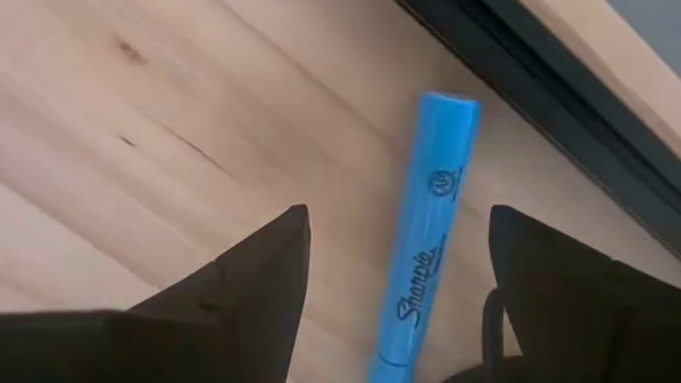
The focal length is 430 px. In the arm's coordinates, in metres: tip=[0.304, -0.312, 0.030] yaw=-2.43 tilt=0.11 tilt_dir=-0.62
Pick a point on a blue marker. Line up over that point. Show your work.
Blue marker: at (449, 114)
Spot straight below the gripper: (395, 177)
Offset right in the picture ≈ 0.014 m
Offset up in the picture ≈ 0.025 m
Picture right, in the arm's axes = (cos(yaw), sin(yaw)) = (cos(-2.43), sin(-2.43)) = (-0.757, -0.653)
Picture up, in the arm's axes = (-sin(yaw), cos(yaw)) = (0.653, -0.757)
Move = offset right * picture right + offset up * picture up = 0.014 * (-0.757, -0.653) + 0.025 * (0.653, -0.757) = (0.006, -0.028) m
New position = tip + move = (0.304, -0.312) + (0.006, -0.028) = (0.310, -0.340) m
Distance to move = sqrt(0.006^2 + (-0.028)^2) = 0.029 m
Lined up to begin with (within 0.02 m)? 0.029 >= 0.02, so no
